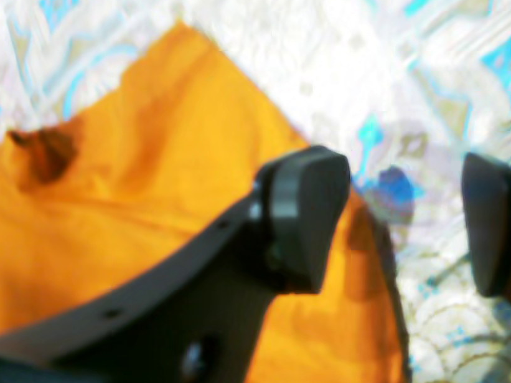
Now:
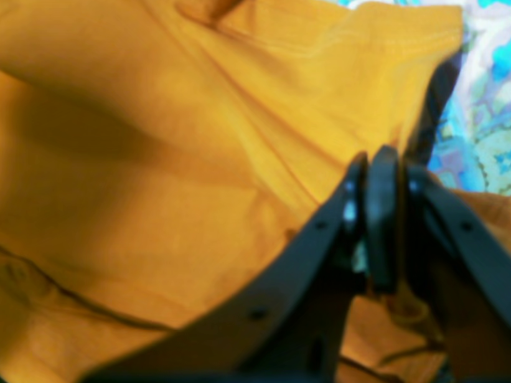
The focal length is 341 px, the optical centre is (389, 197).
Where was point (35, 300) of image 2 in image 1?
out of view
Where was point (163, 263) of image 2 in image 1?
out of view
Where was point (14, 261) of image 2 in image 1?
out of view
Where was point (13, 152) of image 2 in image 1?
out of view
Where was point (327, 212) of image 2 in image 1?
on the gripper
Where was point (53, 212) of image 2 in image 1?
out of view
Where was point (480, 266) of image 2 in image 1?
on the gripper
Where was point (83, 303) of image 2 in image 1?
out of view
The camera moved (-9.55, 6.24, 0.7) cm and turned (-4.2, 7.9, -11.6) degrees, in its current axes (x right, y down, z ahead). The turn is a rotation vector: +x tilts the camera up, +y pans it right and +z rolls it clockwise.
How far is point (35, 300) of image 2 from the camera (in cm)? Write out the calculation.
Match in image 1: out of view, so can't triangulate
Depth by eye ≈ 16.0 cm
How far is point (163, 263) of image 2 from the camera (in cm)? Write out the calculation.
Match in image 1: out of view, so can't triangulate
Depth by eye ≈ 15.6 cm
